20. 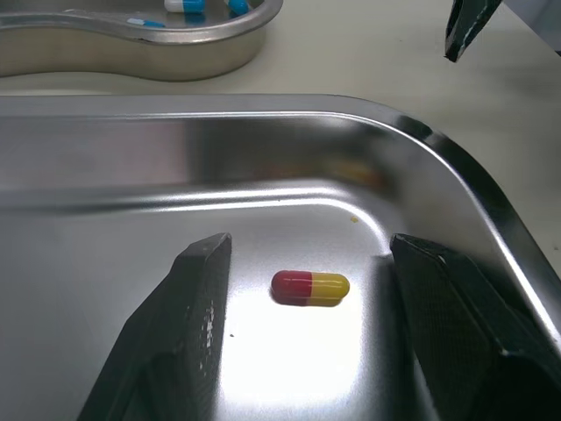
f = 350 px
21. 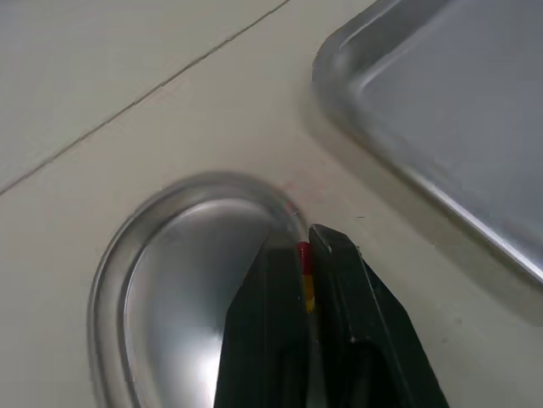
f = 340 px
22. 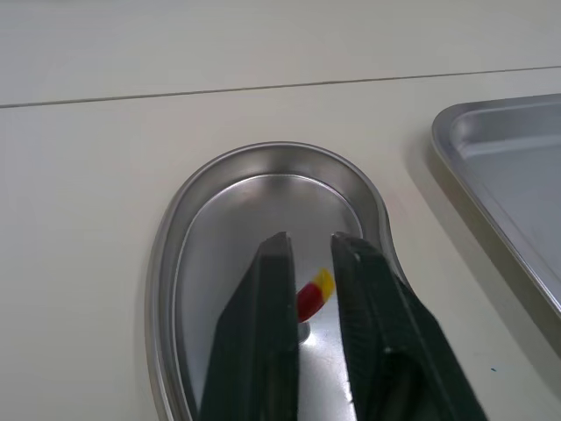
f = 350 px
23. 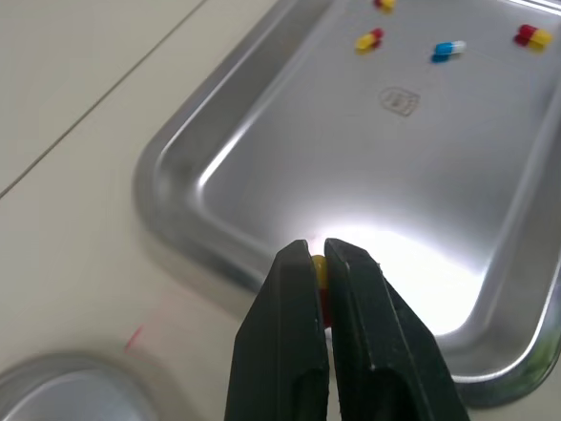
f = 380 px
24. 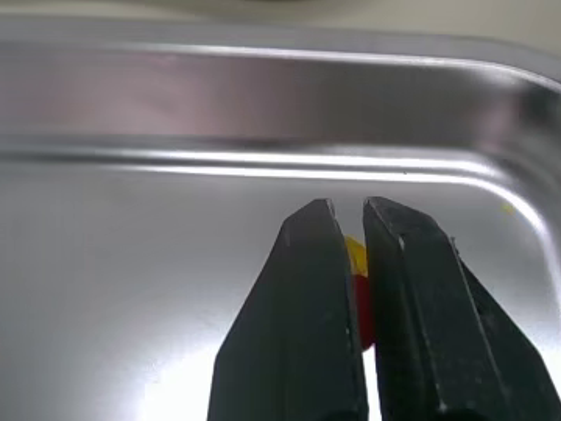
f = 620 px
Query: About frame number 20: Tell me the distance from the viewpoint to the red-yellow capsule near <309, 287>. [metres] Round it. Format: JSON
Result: {"answer_m": 0.09}
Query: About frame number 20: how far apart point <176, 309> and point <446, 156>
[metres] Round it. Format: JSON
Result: {"answer_m": 0.08}
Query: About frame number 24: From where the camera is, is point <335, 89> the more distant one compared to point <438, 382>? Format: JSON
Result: {"answer": true}
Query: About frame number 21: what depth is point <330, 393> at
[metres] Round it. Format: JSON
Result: {"answer_m": 0.07}
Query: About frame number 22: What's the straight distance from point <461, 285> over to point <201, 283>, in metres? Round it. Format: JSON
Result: {"answer_m": 0.14}
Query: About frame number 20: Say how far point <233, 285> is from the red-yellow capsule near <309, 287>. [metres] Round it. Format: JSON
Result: {"answer_m": 0.02}
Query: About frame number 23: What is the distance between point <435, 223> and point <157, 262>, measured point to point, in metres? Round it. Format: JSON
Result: {"answer_m": 0.15}
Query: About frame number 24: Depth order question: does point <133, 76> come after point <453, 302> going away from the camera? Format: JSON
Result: {"answer": true}
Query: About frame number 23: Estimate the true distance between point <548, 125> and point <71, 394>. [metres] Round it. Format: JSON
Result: {"answer_m": 0.29}
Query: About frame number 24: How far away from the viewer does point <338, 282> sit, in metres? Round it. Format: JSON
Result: {"answer_m": 0.07}
